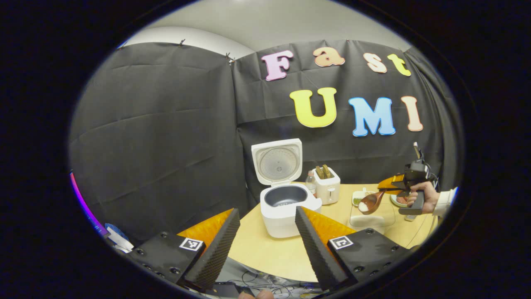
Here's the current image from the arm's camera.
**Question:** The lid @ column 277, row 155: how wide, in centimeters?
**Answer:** 24.6

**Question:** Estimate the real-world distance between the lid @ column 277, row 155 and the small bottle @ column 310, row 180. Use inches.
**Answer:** 9.8

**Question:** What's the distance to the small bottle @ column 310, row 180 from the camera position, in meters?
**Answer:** 0.689

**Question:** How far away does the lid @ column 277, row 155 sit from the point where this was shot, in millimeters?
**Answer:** 662

